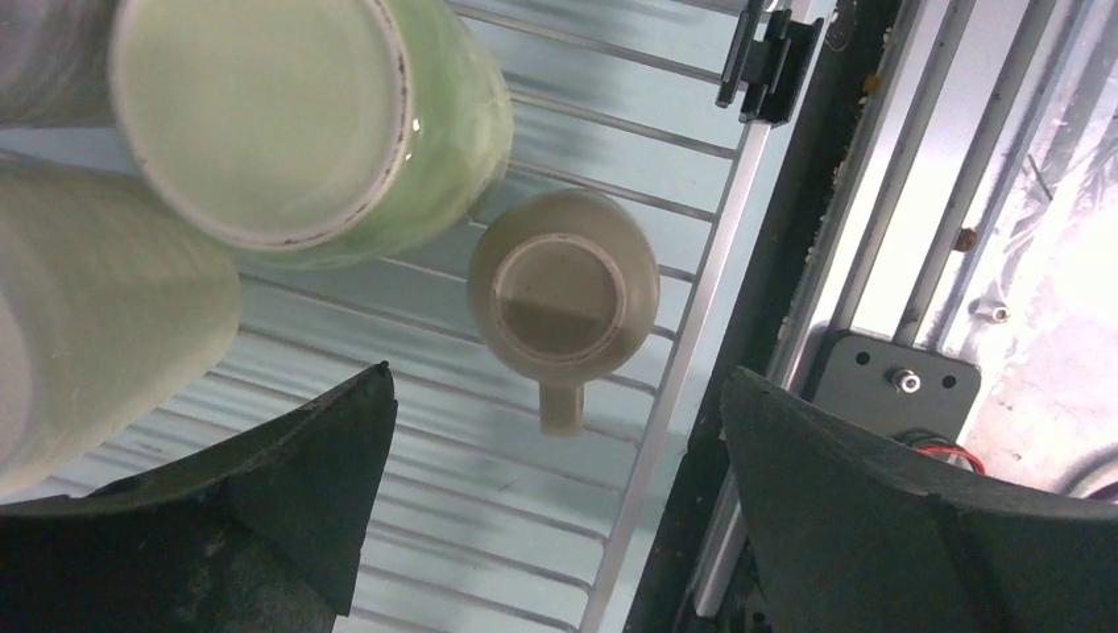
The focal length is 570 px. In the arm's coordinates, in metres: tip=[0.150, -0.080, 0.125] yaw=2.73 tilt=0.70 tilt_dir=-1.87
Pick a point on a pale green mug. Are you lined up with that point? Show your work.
Pale green mug: pixel (315, 112)
Spot straight below the gripper: (565, 359)
Error right in the image ≈ -0.053 m
Error up in the image ≈ 0.065 m
Image right, in the arm's axes = (cos(yaw), sin(yaw)) = (cos(2.73), sin(2.73)) = (-0.916, 0.400)
Image up, in the arm's axes = (-sin(yaw), cos(yaw)) = (-0.400, -0.916)
Move = error right * image right + error up * image up = -0.053 * (-0.916, 0.400) + 0.065 * (-0.400, -0.916) = (0.023, -0.081) m
Goal = tip + move = (0.150, -0.080) + (0.023, -0.081) = (0.173, -0.161) m
Distance to move = sqrt(0.023^2 + (-0.081)^2) = 0.084 m
Lined up (within 0.02 m)? 0.084 >= 0.02, so no
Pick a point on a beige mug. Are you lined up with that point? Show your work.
Beige mug: pixel (564, 273)
Spot straight below the gripper: (565, 359)
Error right in the image ≈ 0.000 m
Error up in the image ≈ 0.025 m
Image right, in the arm's axes = (cos(yaw), sin(yaw)) = (cos(2.73), sin(2.73)) = (-0.916, 0.400)
Image up, in the arm's axes = (-sin(yaw), cos(yaw)) = (-0.400, -0.916)
Move = error right * image right + error up * image up = 0.000 * (-0.916, 0.400) + 0.025 * (-0.400, -0.916) = (-0.010, -0.023) m
Goal = tip + move = (0.150, -0.080) + (-0.010, -0.023) = (0.140, -0.103) m
Distance to move = sqrt((-0.010)^2 + (-0.023)^2) = 0.025 m
Lined up (within 0.02 m)? 0.025 >= 0.02, so no
